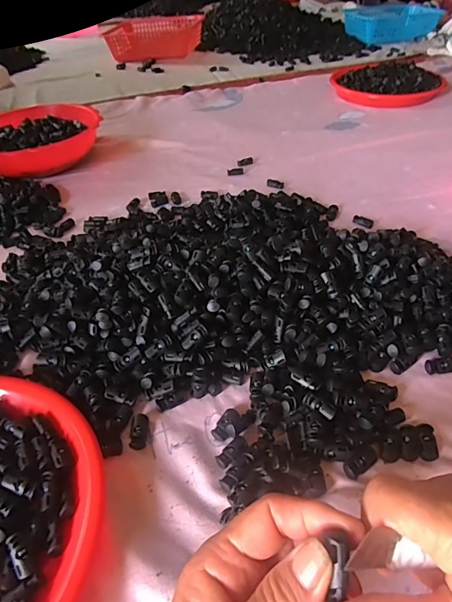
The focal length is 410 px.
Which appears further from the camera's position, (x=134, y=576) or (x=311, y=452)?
(x=311, y=452)

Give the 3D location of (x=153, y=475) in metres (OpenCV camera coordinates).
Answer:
(-0.057, 0.136, 0.321)

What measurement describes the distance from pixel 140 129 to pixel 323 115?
373 millimetres

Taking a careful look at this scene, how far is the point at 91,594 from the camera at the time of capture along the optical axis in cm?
26.0

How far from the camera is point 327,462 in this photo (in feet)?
1.045

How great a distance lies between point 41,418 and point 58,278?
0.173 m

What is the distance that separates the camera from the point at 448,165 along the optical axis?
0.647 metres

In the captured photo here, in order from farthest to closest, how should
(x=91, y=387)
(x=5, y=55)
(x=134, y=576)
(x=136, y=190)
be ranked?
(x=5, y=55) > (x=136, y=190) > (x=91, y=387) > (x=134, y=576)

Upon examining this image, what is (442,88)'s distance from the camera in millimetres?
877

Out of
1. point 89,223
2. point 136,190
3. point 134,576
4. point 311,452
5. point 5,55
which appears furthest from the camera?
point 5,55

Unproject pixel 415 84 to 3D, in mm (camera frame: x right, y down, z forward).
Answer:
(398, -455, 867)

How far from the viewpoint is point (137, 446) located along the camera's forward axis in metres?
0.334

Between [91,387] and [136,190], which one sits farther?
[136,190]

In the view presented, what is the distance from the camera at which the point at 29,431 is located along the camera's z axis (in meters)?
0.328

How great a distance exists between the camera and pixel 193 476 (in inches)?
12.49

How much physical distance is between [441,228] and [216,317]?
337 millimetres

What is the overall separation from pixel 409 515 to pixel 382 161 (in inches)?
25.27

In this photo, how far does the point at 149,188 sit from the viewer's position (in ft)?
2.193

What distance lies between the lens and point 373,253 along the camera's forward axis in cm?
44.1

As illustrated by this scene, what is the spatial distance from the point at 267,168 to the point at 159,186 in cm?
18.1

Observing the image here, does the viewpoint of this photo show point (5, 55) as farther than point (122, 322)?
Yes

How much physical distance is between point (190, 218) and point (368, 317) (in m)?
0.279

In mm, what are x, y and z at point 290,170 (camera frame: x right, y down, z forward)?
(106, -215, 675)
